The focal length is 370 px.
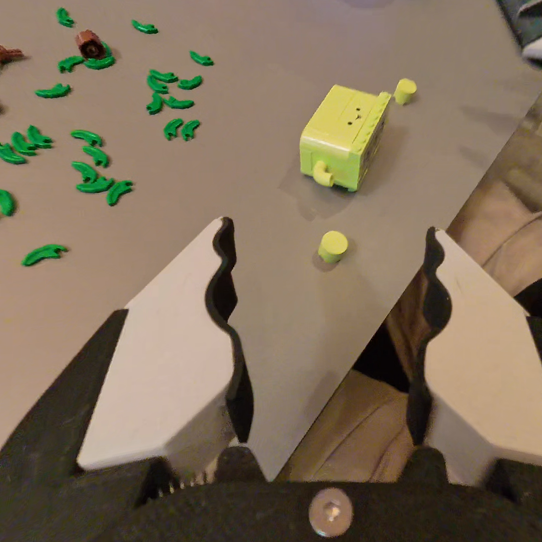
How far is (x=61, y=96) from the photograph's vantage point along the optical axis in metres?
0.266

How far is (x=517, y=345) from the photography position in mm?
73

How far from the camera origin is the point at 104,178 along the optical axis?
0.239 metres

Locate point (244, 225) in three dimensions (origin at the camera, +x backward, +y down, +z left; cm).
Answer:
(-23.3, -2.8, 1.3)

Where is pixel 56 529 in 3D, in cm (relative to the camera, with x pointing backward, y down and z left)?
(-5.9, 3.6, 2.9)

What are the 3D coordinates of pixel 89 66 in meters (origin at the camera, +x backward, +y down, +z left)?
(-0.278, -0.142, 0.121)

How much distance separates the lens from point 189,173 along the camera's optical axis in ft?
0.812

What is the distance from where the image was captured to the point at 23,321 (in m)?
0.202

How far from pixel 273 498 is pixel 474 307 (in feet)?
0.207

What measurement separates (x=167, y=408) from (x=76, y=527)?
2.0 cm

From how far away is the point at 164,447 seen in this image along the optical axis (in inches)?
2.62

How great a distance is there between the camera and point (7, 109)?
0.257 meters

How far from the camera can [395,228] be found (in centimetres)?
24.0

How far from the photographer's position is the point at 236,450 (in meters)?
0.063

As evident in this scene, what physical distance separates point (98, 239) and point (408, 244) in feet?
0.608
